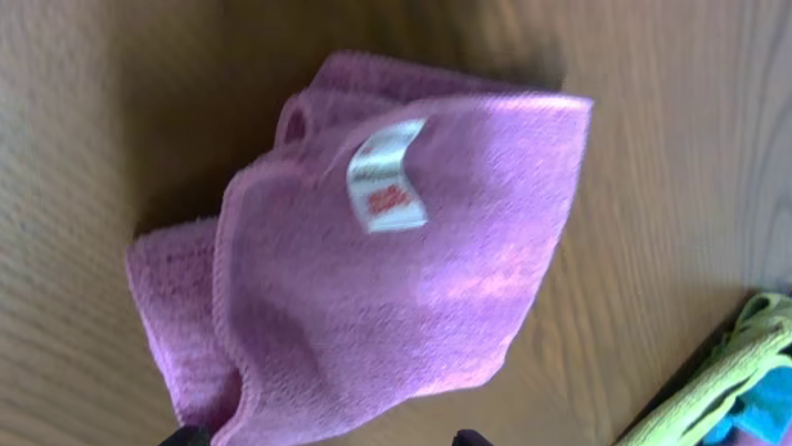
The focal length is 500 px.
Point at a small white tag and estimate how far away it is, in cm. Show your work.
Position in the image: (388, 206)
Opposite edges: (385, 129), (387, 231)
Size in the image = √((387 - 385)² + (231 - 129)²) = 102 px
Actual size ≈ 3.0 cm
Distance = focal length × actual size / size in the image = 500 × 3.0 / 102 = 14.7 cm
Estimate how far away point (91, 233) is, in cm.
14.8
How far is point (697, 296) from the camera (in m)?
0.408
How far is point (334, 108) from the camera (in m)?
0.134
